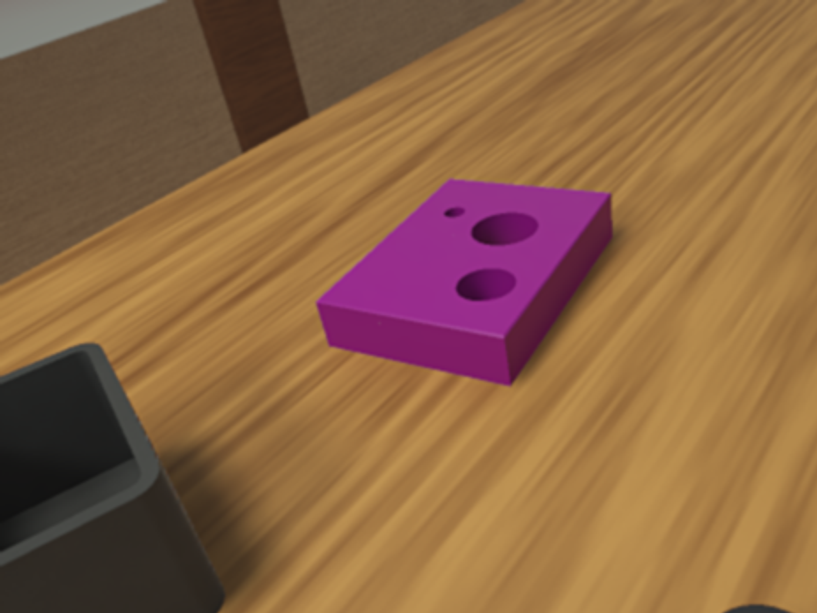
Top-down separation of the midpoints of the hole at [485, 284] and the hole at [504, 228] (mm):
35
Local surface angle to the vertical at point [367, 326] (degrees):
0
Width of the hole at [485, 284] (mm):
19
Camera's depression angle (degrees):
32
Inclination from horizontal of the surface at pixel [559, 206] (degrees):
0
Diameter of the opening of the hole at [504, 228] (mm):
23
